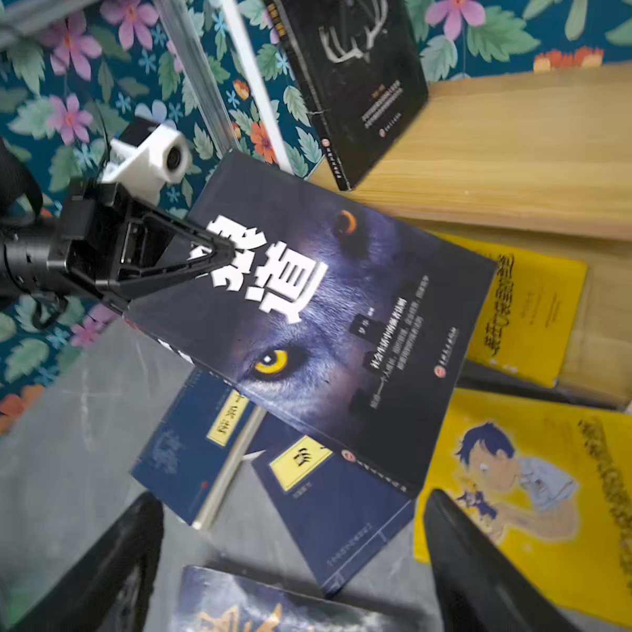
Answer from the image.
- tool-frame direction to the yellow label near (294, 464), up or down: Down.
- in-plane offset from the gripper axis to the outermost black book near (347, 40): Right 4.9 centimetres; up 13.5 centimetres.
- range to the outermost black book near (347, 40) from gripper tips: 30.7 centimetres.
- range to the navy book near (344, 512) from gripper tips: 28.7 centimetres.
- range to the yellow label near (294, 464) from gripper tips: 29.8 centimetres.
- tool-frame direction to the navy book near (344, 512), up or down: Down.
